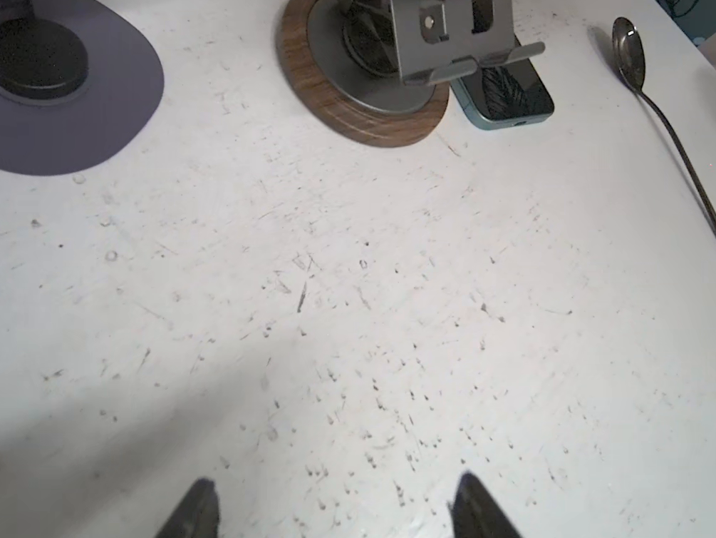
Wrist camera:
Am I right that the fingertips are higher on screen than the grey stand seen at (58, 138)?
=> no
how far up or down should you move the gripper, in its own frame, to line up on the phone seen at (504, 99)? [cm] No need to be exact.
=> up by 2
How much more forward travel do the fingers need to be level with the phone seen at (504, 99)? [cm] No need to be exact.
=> 22
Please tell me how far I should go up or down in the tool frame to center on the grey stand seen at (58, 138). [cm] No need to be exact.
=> up by 4
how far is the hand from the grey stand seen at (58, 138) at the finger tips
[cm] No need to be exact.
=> 14
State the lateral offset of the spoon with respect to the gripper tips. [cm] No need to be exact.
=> right by 22
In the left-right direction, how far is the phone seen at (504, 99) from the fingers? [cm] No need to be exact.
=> right by 10
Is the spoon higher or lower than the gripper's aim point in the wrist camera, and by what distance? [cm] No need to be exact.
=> up by 3
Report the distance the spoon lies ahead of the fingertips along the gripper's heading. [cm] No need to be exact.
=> 31
